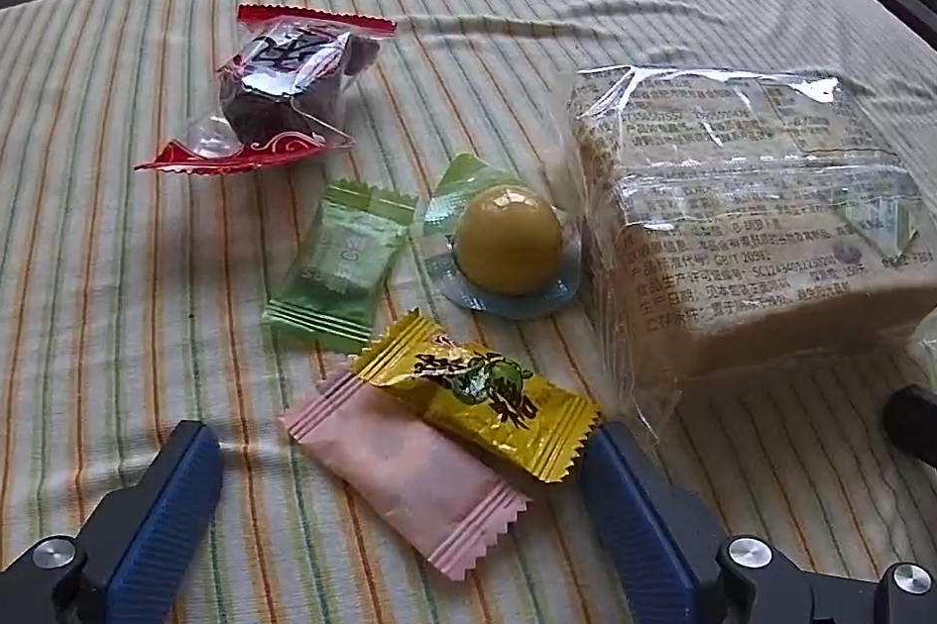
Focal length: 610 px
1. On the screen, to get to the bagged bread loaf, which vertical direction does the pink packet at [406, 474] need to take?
up
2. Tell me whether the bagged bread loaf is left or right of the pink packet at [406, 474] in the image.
right
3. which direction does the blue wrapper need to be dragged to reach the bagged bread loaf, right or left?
right
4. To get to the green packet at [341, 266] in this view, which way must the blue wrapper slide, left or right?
left
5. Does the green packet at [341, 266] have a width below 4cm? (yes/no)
yes
